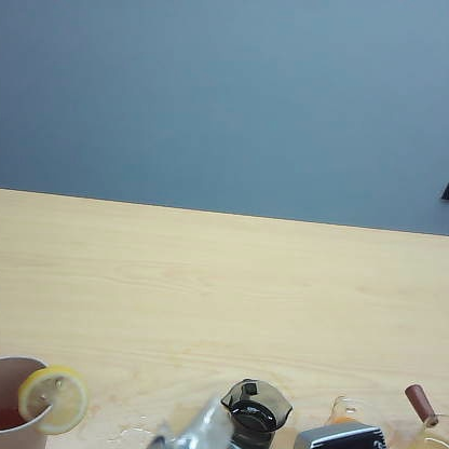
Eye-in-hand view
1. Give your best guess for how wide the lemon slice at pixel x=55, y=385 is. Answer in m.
~0.051 m.
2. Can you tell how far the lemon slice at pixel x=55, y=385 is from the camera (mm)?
~383 mm.
